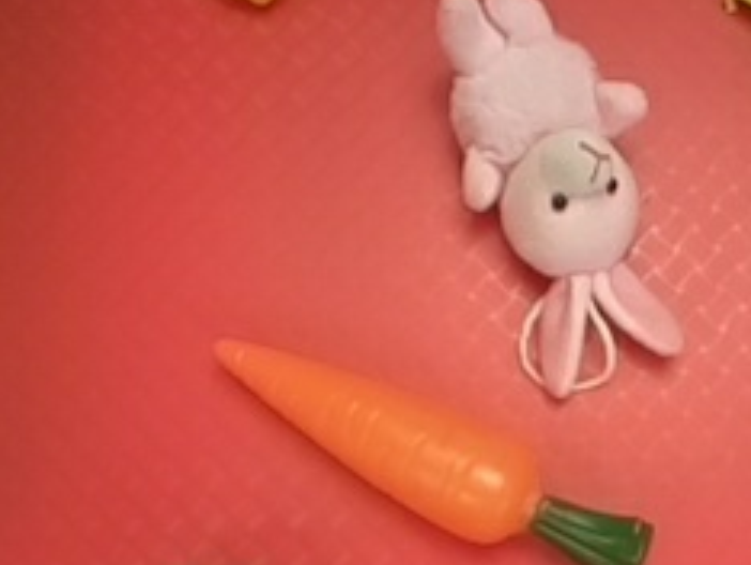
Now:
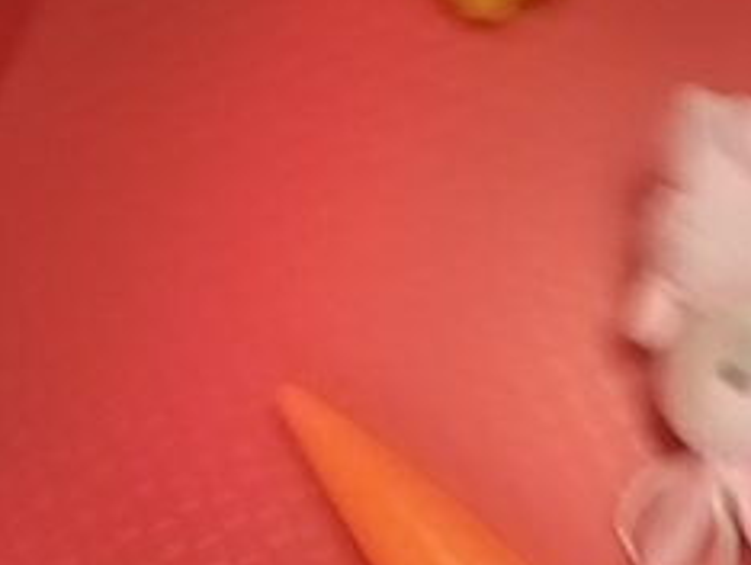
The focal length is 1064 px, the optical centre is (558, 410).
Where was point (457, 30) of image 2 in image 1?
[251, 17]
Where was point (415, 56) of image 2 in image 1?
[218, 51]
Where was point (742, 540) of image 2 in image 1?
[617, 331]
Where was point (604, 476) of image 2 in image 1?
[496, 328]
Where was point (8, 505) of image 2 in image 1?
[28, 537]
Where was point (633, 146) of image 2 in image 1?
[422, 57]
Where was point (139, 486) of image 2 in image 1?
[128, 480]
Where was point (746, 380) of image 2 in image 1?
[570, 200]
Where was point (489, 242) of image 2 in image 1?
[335, 178]
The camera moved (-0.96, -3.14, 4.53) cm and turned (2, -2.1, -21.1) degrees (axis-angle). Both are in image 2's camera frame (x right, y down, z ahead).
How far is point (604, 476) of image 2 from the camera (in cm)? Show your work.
In image 1: (496, 328)
Lens distortion: small
Corrected for the turn = (496, 328) rotated by (-2, 2.1, 21.1) degrees = (561, 355)
Shift in y = 355 − 476 = -121 px
Pixels from centre = 355 − 410 = -55 px
Depth = (focal length × move down − pixels from centre × move ahead) ÷ shift = (1064 × (-3.14) − (-55) × 4.53) ÷ (-121) = (-3340.96 − (-249.15)) ÷ (-121) = -3091.81 ÷ (-121) = 25.6 cm
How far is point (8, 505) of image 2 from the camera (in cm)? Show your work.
In image 1: (28, 537)
Lens distortion: too large to triangulate
Depth ≈ 25.2 cm
